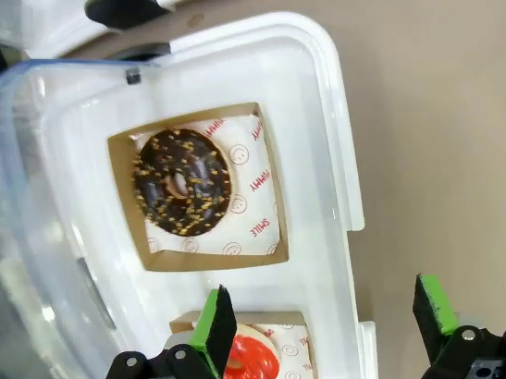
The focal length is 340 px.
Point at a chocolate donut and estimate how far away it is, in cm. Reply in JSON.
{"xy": [181, 183], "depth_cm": 26.9}
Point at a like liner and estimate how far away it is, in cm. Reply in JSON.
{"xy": [291, 350], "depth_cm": 32.3}
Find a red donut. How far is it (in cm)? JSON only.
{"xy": [249, 363], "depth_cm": 31.2}
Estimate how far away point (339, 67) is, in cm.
23.5
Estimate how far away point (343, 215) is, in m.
0.266
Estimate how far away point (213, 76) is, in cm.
26.0
